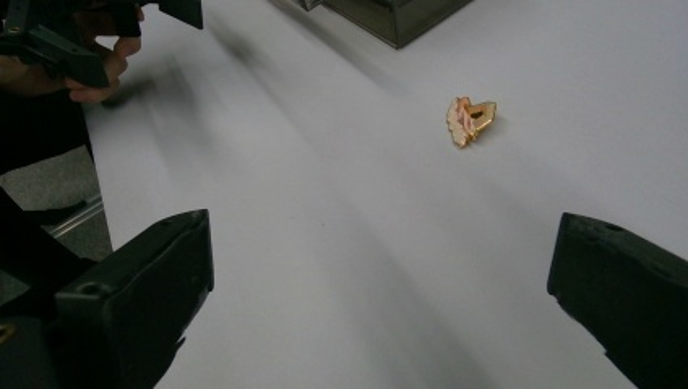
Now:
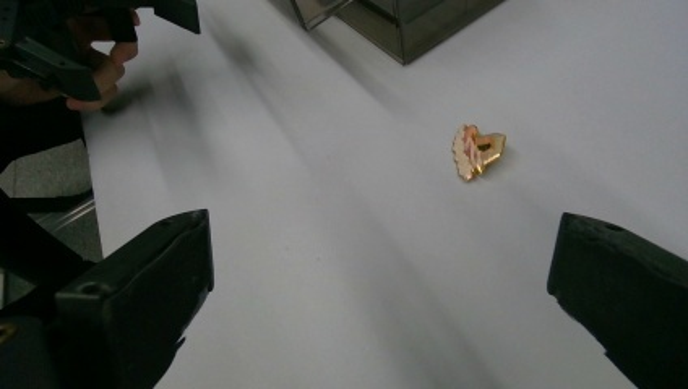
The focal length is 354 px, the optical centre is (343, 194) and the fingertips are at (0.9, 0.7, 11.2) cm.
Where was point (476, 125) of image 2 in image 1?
[468, 96]
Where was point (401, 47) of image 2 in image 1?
[395, 32]
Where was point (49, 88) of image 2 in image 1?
[56, 76]
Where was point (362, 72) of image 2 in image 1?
[358, 57]
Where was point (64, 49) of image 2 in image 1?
[74, 38]
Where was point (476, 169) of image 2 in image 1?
[469, 135]
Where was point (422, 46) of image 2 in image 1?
[414, 31]
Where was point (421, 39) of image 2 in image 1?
[412, 26]
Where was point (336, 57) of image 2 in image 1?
[332, 44]
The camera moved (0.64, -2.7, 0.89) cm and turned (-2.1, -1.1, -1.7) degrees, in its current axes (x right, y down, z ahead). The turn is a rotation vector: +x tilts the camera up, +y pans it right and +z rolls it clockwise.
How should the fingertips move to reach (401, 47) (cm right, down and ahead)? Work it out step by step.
Match in image 1: (395, 32)
Lens distortion: small
Without the rotation = (395, 32) rotated by (2.1, 1.1, 1.7) degrees = (408, 17)
Disparity in y = 17 − 47 = -30 px
Pixels from centre = 17 − 194 = -177 px
Depth = (focal length × move down − pixels from centre × move ahead) / disparity = (354 × (-2.7) − (-177) × 0.89) / (-30) = (-955.8 − (-157.53)) / (-30) = -798.27 / (-30) = 26.6 cm
Right of the camera = (x − centre x) × depth / focal length = (401 − 343) × 26.6 / 354 = 4.4 cm
Down from the camera = (y − centre y) × depth / focal length = (47 − 194) × 26.6 / 354 = -11.0 cm
From the fingertips = (right, down, depth) − fingertips = (4.4, -11.0, 26.6) − (0.9, 0.7, 11.2) = (3.5, -11.7, 15.4) cm
Is that point where the fingertips would close? no
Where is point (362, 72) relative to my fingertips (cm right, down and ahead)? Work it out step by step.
Match in image 1: (358, 57)
Lens distortion: small
Without the rotation = (358, 57) rotated by (2.1, 1.1, 1.7) degrees = (369, 42)
Disparity in y = 42 − 72 = -30 px
Pixels from centre = 42 − 194 = -152 px
Depth = (focal length × move down − pixels from centre × move ahead) / disparity = (354 × (-2.7) − (-152) × 0.89) / (-30) = (-955.8 − (-135.28)) / (-30) = -820.52 / (-30) = 27.4 cm
Right of the camera = (x − centre x) × depth / focal length = (362 − 343) × 27.4 / 354 = 1.5 cm
Down from the camera = (y − centre y) × depth / focal length = (72 − 194) × 27.4 / 354 = -9.4 cm
From the fingertips = (right, down, depth) − fingertips = (1.5, -9.4, 27.4) − (0.9, 0.7, 11.2) = (0.6, -10.1, 16.2) cm
Is that point where the fingertips would close? no
